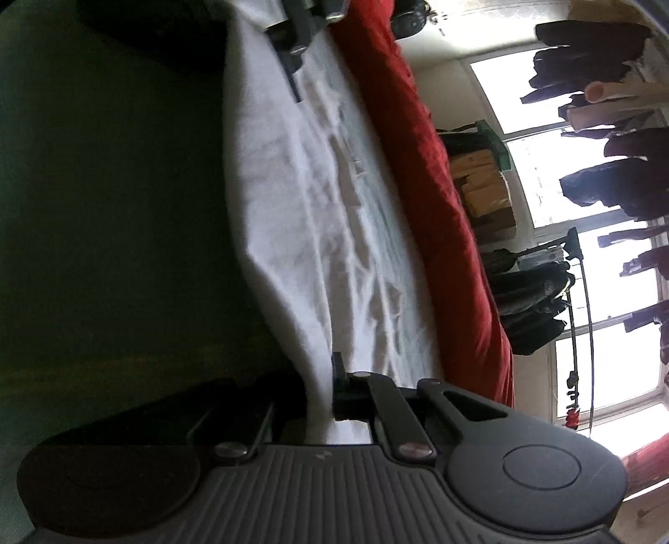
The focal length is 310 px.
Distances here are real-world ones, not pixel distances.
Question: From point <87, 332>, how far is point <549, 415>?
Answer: 2678 mm

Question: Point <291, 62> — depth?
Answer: 149 mm

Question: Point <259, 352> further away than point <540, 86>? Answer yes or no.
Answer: No

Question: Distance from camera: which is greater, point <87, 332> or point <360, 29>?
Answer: Point <360, 29>

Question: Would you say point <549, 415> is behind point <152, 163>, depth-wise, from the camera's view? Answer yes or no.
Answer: Yes

